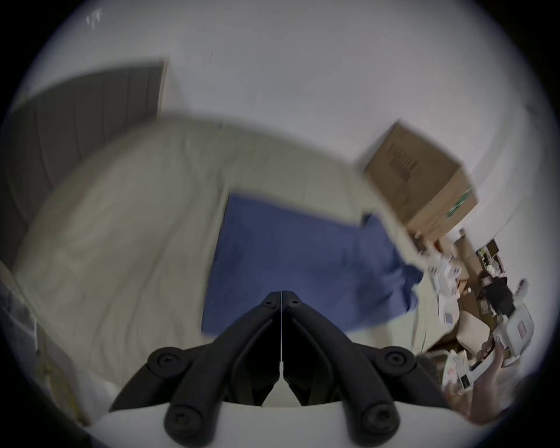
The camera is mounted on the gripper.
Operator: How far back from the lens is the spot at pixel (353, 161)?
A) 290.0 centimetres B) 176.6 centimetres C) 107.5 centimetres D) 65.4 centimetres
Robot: C
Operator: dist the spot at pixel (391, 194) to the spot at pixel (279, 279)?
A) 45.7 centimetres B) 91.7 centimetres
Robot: B
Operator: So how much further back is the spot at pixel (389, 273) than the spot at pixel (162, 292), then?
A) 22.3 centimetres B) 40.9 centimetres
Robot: A
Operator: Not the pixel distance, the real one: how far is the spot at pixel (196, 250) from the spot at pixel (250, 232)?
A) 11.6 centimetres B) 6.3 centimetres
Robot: A
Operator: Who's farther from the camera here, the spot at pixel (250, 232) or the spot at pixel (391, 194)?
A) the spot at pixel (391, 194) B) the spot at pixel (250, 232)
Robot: A
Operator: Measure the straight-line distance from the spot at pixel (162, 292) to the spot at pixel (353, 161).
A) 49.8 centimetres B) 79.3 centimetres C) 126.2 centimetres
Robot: C
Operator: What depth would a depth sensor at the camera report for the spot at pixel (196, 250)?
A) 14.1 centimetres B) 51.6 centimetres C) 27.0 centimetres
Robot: C
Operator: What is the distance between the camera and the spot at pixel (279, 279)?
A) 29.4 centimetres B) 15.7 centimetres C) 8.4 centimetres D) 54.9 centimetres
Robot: A
